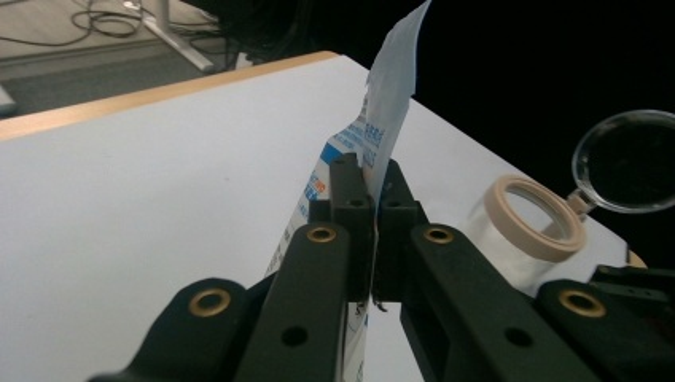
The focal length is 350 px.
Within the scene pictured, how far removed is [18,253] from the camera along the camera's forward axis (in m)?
0.222

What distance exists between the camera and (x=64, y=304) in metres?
0.210

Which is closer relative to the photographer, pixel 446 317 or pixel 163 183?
pixel 446 317

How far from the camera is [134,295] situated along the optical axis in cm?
22.6

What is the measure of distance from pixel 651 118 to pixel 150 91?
19.15 inches

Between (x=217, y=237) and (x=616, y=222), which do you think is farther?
(x=616, y=222)

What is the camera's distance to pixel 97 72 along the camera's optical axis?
1.378 meters

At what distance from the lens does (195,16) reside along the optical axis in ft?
6.359

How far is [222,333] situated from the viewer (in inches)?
2.12

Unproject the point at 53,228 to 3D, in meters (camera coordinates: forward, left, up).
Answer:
(0.240, 0.200, -0.026)

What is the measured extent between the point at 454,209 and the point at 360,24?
3.997ft

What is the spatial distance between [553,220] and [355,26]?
132.7 centimetres

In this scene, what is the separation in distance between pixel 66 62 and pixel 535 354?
1793 millimetres

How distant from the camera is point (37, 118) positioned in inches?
12.74

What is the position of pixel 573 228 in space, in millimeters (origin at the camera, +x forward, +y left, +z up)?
(275, -190, -30)

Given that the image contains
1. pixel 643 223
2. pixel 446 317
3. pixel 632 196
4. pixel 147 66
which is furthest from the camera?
pixel 147 66

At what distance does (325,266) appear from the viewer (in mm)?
68
